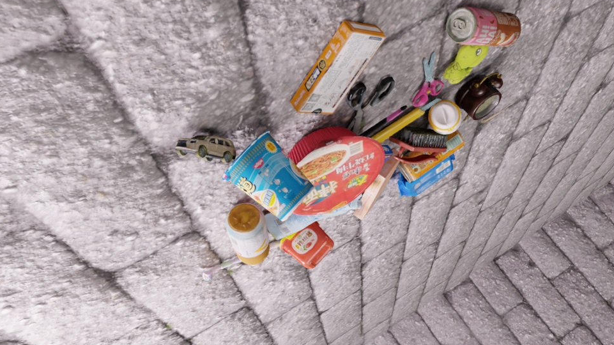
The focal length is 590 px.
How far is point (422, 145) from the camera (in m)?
1.139
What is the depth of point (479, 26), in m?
0.930
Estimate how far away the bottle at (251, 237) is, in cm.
106.7
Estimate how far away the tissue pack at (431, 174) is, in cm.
133.2
